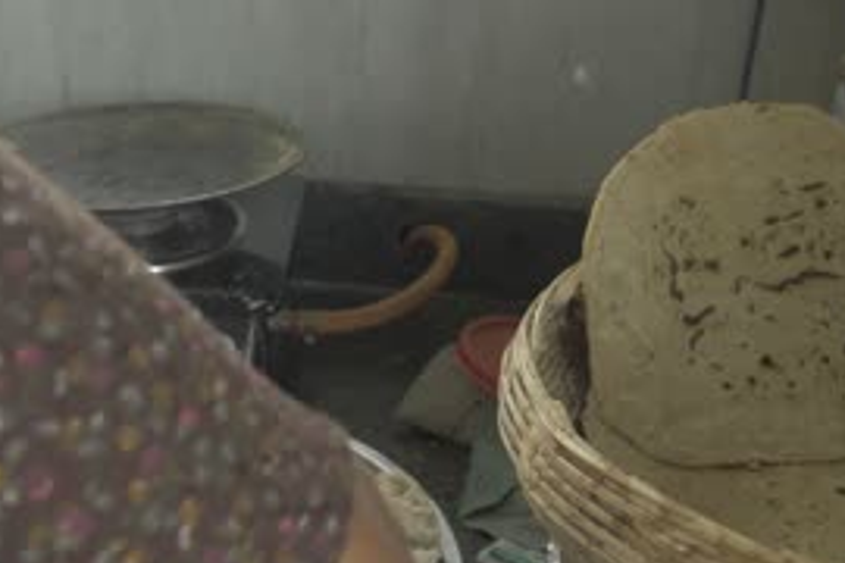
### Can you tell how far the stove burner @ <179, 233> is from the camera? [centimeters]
Its depth is about 135.4 centimeters.

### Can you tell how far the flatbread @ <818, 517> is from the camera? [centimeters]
Its depth is about 105.3 centimeters.

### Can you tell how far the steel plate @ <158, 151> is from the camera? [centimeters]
Its depth is about 144.6 centimeters.

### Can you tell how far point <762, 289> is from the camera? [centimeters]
Its depth is about 112.7 centimeters.

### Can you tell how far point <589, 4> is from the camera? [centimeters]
Its depth is about 145.8 centimeters.

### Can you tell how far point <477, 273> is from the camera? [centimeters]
Its depth is about 157.8 centimeters.

